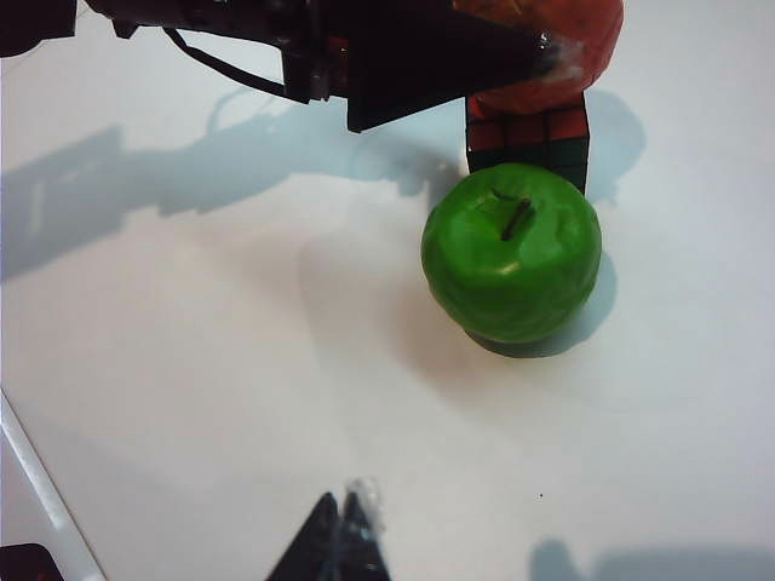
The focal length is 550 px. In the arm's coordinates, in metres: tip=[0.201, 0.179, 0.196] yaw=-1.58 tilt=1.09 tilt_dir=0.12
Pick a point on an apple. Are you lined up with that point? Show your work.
Apple: pixel (512, 242)
Spot straight below the gripper: (465, 568)
Error right in the picture ≈ 0.034 m
Error up in the picture ≈ 0.116 m
Picture right, in the arm's axes = (cos(yaw), sin(yaw)) = (cos(-1.58), sin(-1.58)) = (-0.009, -1.000)
Picture up, in the arm's axes = (-sin(yaw), cos(yaw)) = (1.000, -0.009)
Move = error right * picture right + error up * picture up = 0.034 * (-0.009, -1.000) + 0.116 * (1.000, -0.009) = (0.116, -0.035) m
Target = tip + move = (0.201, 0.179) + (0.116, -0.035) = (0.317, 0.144) m
Distance to move = sqrt(0.116^2 + (-0.035)^2) = 0.121 m
Lined up (within 0.02 m)? 0.121 >= 0.02, so no
